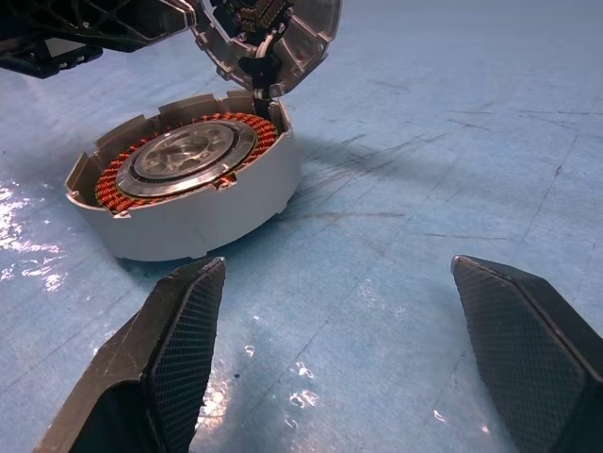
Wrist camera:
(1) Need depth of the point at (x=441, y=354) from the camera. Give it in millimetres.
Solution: 103 millimeters
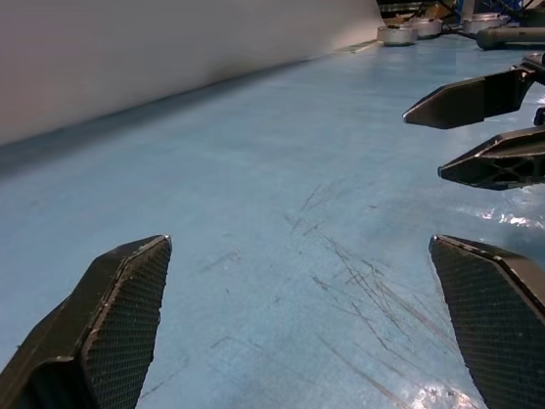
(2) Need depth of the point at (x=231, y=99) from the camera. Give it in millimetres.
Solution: 620 millimeters
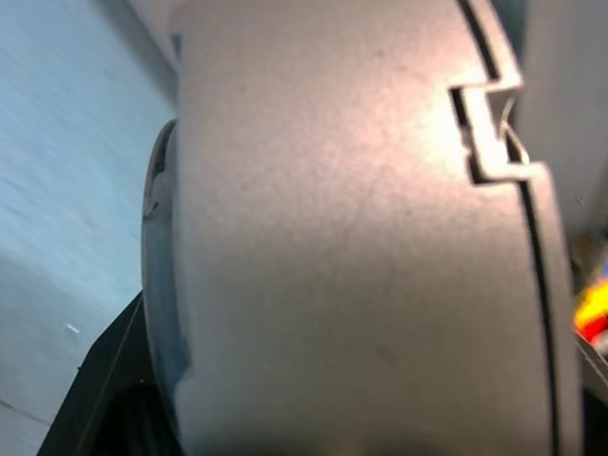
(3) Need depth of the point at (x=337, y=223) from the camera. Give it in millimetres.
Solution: 55 millimeters
